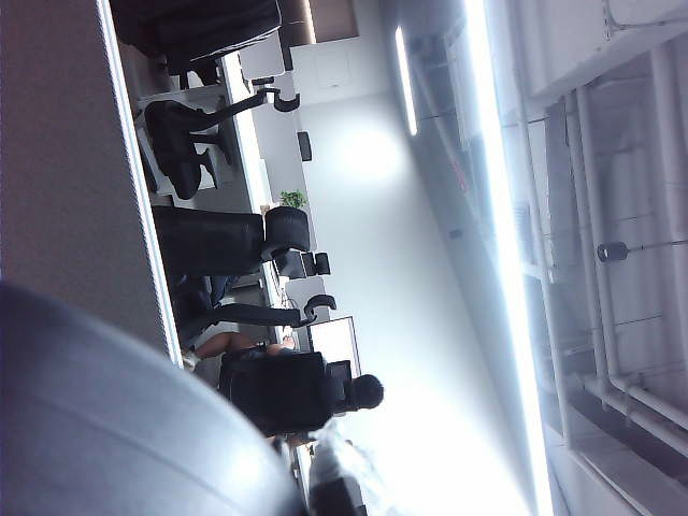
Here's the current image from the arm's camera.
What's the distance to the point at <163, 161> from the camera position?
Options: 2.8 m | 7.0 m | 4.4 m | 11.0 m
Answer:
2.8 m
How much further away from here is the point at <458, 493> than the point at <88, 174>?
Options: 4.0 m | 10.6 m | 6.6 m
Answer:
4.0 m
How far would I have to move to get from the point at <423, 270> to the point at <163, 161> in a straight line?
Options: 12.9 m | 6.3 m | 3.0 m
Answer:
3.0 m
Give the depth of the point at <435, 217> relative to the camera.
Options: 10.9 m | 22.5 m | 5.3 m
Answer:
5.3 m
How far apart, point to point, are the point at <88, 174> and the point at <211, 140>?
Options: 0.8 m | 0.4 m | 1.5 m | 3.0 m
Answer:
3.0 m
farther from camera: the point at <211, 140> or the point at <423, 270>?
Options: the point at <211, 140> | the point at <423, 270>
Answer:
the point at <423, 270>
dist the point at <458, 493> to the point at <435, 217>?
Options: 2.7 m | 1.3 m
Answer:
2.7 m
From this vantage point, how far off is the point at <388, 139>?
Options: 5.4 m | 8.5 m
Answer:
5.4 m
